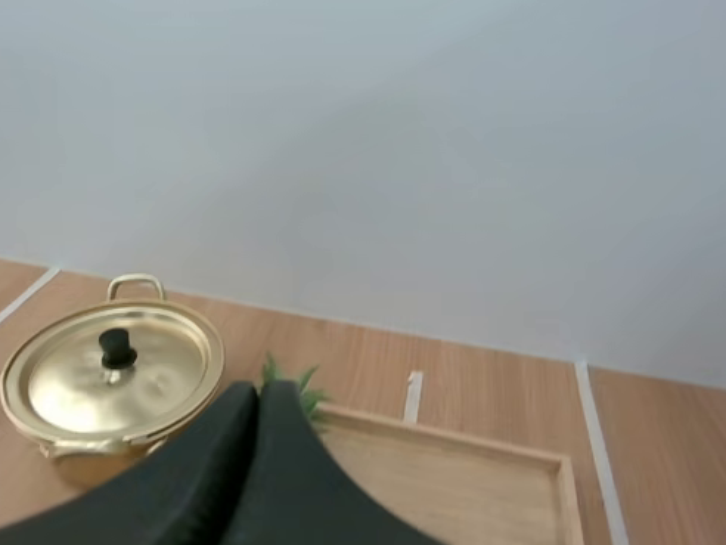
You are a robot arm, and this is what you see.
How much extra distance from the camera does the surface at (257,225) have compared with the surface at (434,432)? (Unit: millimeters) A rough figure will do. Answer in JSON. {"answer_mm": 110}
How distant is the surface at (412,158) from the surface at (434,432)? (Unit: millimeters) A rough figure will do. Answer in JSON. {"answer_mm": 240}
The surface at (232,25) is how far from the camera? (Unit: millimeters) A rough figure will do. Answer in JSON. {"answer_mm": 486}
